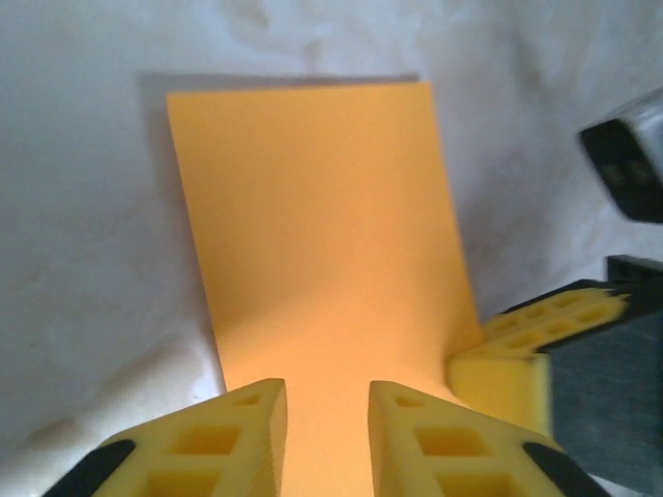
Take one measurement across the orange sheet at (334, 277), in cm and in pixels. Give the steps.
Physical size: about 12.1 cm
Opposite edges: (296, 89), (367, 435)
Apparent size = sqrt((367 - 296)^2 + (435 - 89)^2) = 353 px
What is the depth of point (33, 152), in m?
0.085
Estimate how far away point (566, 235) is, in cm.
23.3
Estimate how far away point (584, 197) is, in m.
0.244
